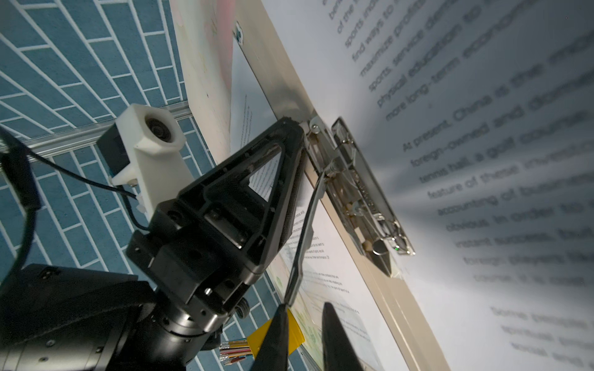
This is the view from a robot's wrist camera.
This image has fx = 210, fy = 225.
> Distance from camera to the point at (114, 147) minus distance to the silver clip at pixel (363, 192): what is it? Roughly is fine.
1 inch
> Give me the direct distance from the point at (114, 147) to the silver clip at pixel (363, 192).
A) 6 inches
B) 3 inches
C) 4 inches
D) 10 inches
A) 6 inches
> Please tell me the depth of the point at (220, 88) as seen from the camera.
A) 10 inches
B) 5 inches
A) 10 inches
> Calculate the distance from the point at (439, 203) to the point at (333, 219). Roughly is fine.
3 inches
> please estimate depth for the point at (439, 203)
A) 2 inches
B) 3 inches
B) 3 inches
> please estimate depth for the point at (333, 219)
A) 9 inches
B) 19 inches
C) 6 inches
D) 13 inches
C) 6 inches
> Distance of the point at (254, 80) from the lens?
A) 4 inches
B) 7 inches
C) 11 inches
D) 18 inches
B) 7 inches
> camera to the point at (521, 288) distance pls
A) 2 inches
B) 3 inches
C) 4 inches
D) 1 inch
B) 3 inches
